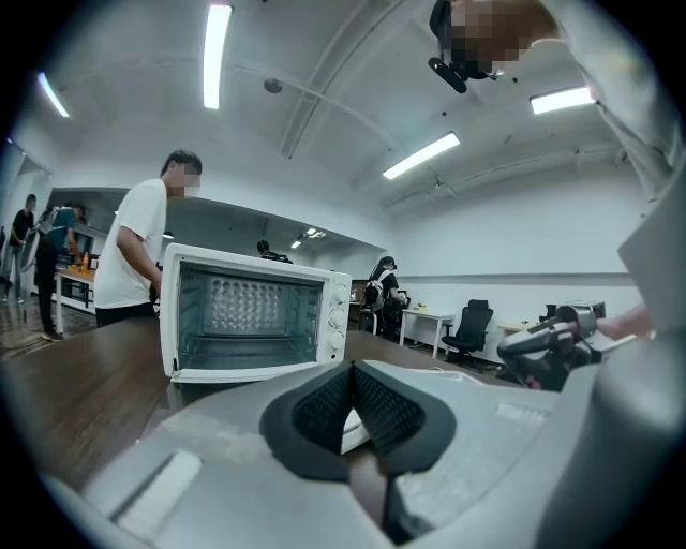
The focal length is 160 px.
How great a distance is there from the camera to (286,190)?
267.8cm

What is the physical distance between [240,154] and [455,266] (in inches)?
171.74

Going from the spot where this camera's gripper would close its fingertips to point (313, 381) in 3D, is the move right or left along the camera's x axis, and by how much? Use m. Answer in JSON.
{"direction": "left", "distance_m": 0.026}

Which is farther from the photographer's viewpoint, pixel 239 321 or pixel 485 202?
pixel 485 202

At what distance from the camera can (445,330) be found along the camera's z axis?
2602 mm

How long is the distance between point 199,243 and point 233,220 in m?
1.062

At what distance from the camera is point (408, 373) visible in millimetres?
82

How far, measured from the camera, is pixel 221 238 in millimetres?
3546

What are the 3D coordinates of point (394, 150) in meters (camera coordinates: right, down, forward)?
(0.850, -2.275, 2.369)

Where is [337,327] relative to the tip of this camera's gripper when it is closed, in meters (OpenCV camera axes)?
(-0.034, 0.075, 0.305)

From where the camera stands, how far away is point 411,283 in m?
3.498

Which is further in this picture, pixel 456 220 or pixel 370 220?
pixel 370 220

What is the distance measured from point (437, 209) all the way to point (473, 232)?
0.951m

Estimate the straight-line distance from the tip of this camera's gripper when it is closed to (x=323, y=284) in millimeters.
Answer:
310

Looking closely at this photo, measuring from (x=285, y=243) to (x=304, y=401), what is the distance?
5174 millimetres

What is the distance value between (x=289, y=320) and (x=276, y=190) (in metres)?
2.877

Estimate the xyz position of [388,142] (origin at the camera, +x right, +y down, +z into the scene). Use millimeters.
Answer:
(667, -2198, 2102)

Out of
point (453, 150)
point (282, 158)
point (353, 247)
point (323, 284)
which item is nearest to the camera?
point (323, 284)

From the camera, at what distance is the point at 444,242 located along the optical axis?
9.443 ft

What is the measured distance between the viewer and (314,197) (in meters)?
2.971

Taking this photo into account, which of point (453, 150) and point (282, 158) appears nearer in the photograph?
point (453, 150)

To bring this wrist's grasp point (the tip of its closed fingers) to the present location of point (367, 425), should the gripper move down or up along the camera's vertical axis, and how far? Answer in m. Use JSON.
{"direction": "down", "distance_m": 0.039}

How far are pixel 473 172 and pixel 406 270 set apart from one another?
2380mm

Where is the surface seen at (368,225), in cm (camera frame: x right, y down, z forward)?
(49.4, -123.6, 363.8)

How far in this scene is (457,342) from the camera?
2000mm

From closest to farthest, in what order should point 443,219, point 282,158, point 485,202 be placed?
point 485,202 < point 282,158 < point 443,219

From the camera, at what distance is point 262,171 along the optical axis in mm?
2394
